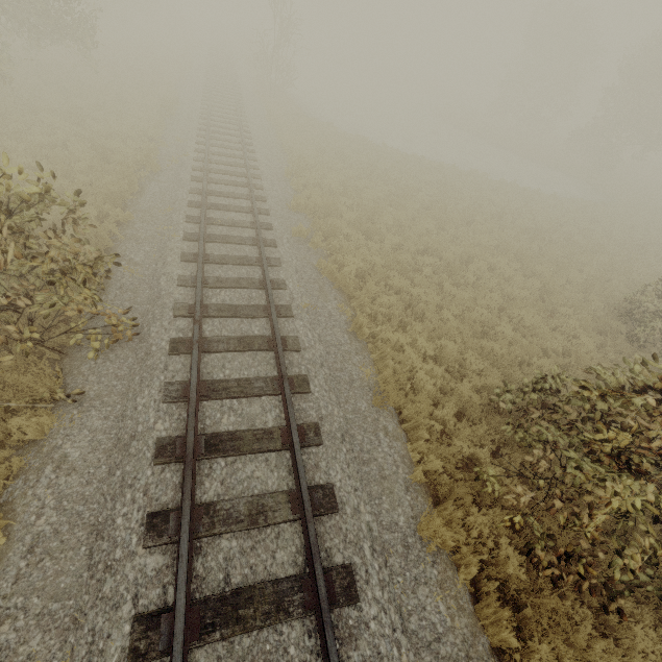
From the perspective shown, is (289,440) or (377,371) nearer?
(289,440)

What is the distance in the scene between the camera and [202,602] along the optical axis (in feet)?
12.3

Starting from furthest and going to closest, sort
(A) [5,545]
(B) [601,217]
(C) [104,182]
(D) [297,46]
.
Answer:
(D) [297,46] > (B) [601,217] > (C) [104,182] > (A) [5,545]

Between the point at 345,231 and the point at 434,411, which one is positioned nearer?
the point at 434,411

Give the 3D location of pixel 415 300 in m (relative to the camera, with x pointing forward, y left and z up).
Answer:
(10.13, -2.56, 0.93)

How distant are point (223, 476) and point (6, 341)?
361 centimetres

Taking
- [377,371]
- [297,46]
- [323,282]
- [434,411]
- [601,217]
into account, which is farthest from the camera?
[297,46]

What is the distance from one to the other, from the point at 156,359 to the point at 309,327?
3106 millimetres

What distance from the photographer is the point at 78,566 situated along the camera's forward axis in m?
3.89

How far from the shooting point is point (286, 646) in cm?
368

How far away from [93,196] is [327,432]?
1007 centimetres

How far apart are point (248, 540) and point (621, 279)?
17.9 metres

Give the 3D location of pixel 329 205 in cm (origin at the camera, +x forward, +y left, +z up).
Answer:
(1289, 4, 485)

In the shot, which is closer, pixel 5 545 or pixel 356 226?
pixel 5 545

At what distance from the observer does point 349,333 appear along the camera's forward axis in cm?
797

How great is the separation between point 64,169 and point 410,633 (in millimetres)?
14680

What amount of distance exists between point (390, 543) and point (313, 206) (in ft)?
36.1

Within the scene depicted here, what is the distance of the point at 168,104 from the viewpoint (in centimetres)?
1657

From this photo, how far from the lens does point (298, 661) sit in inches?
143

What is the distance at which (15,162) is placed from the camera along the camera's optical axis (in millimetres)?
10542

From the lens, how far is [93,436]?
16.3 feet

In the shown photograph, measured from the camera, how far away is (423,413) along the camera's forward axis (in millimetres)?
6636
